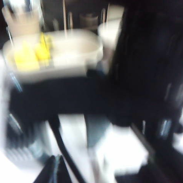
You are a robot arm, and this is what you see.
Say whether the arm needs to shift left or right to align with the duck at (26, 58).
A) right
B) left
B)
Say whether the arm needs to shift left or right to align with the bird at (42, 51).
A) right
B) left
B)
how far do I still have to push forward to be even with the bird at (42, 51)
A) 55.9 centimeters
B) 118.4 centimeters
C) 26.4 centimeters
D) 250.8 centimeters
C)
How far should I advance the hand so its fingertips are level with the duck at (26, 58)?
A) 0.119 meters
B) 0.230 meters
B)
